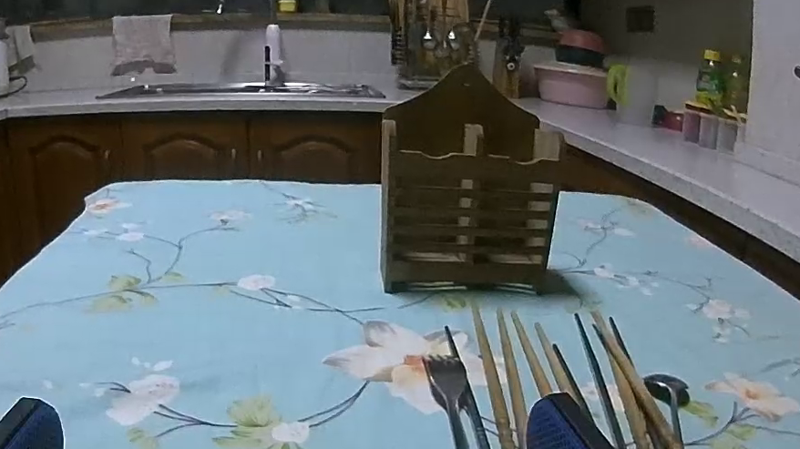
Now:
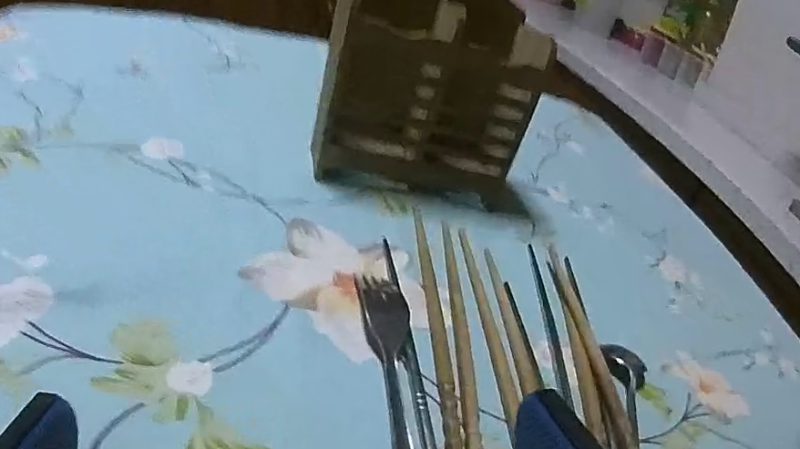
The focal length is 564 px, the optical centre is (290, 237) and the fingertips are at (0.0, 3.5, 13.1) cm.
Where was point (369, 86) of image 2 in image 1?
[417, 207]
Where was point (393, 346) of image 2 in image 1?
[454, 397]
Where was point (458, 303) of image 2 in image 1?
[512, 365]
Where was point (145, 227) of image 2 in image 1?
[248, 337]
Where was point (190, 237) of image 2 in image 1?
[284, 340]
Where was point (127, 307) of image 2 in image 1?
[237, 390]
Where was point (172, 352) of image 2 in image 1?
[276, 417]
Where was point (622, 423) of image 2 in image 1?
[667, 433]
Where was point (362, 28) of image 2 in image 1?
[401, 159]
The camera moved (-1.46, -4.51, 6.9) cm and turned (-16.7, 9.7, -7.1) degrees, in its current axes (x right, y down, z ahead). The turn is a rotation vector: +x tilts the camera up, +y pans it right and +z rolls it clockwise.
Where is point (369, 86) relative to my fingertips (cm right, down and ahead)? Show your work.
In image 1: (417, 207)
Lens distortion: too large to triangulate
Depth ≈ 35.5 cm
Right of the camera ≈ 5.1 cm
Down from the camera ≈ -9.8 cm
Offset = (right, down, depth) - fingertips = (5.1, -9.8, 35.5) - (0.0, 3.5, 13.1) = (5.1, -13.3, 22.4) cm
Between the fingers? no
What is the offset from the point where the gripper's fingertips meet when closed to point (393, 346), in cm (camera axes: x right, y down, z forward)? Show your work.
In image 1: (454, 397)
Lens distortion: too large to triangulate
Depth ≈ 27.0 cm
Right of the camera = (x - centre x) · depth / focal length = (393 - 290) · 27.0 / 564 = 4.9 cm
Down from the camera = (y - centre y) · depth / focal length = (346 - 237) · 27.0 / 564 = 5.2 cm
Offset = (right, down, depth) - fingertips = (4.9, 5.2, 27.0) - (0.0, 3.5, 13.1) = (4.9, 1.7, 13.9) cm
Between the fingers? no
